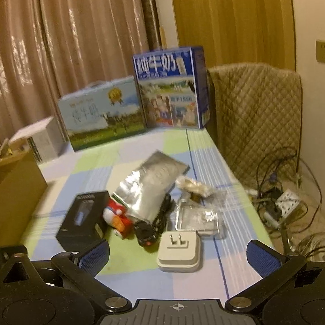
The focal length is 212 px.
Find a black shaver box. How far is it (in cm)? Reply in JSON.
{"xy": [83, 219], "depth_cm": 36.2}
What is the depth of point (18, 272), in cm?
6.4
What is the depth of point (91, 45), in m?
1.188
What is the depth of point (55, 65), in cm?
116.3
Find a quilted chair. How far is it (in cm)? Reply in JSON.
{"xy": [258, 114], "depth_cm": 75.5}
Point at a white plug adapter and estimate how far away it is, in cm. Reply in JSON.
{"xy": [180, 251], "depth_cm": 30.2}
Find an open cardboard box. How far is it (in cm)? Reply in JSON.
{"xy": [3, 204], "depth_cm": 34.6}
